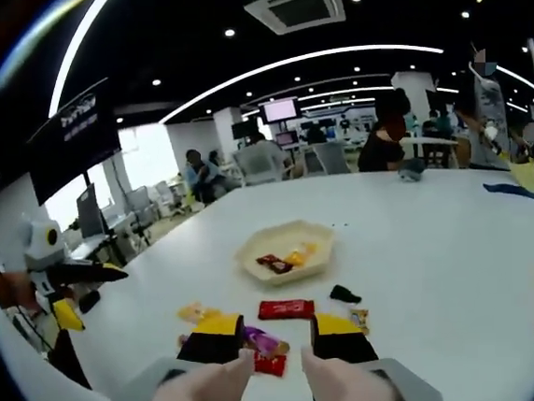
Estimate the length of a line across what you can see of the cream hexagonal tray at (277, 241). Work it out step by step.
Physical size ≈ 19.9 cm
Opposite edges: (240, 265), (332, 240)
Size in the image = √((332 - 240)² + (265 - 240)²) = 95 px
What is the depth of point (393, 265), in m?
0.304
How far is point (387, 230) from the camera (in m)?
0.410
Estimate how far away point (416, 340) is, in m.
0.167
